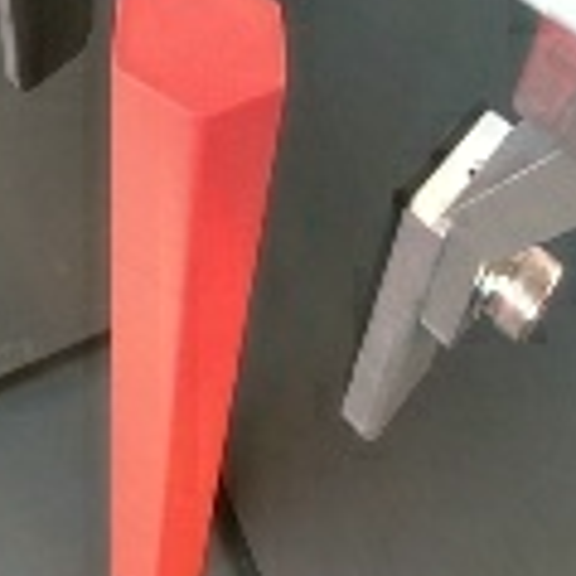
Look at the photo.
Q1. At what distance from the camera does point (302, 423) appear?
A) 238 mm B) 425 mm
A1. A) 238 mm

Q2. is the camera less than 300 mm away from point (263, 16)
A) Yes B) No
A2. A) Yes

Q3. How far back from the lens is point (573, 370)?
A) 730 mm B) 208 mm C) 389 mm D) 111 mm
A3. B) 208 mm

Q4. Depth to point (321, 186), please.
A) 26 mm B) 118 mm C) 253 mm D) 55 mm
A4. C) 253 mm

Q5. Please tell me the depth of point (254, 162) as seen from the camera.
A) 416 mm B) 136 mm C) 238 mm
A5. B) 136 mm

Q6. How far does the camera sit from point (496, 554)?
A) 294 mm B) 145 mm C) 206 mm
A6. C) 206 mm

